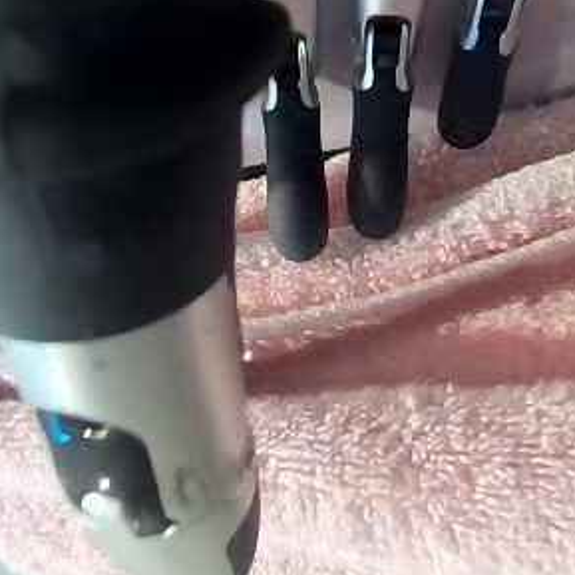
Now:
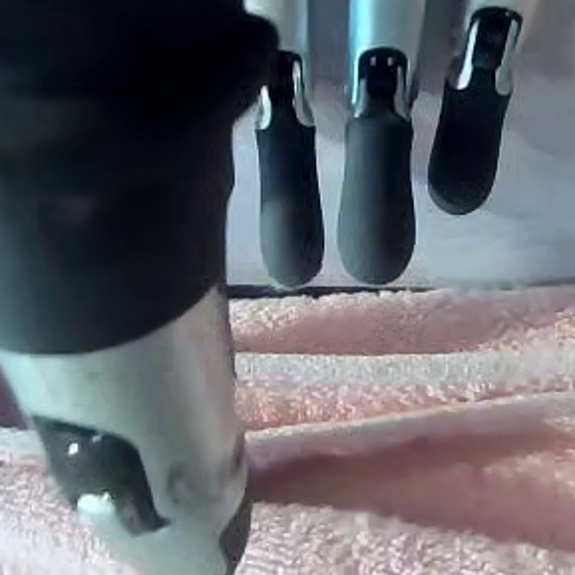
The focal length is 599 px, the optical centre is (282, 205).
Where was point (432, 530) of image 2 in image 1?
[498, 391]
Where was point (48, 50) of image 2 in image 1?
on the gripper
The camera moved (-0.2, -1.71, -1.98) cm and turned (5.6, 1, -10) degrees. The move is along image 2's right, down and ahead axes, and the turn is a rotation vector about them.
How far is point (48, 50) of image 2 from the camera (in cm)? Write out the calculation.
Same point in image 1: it moves with the camera, so can't triangulate
Estimated depth ≈ 4.5 cm
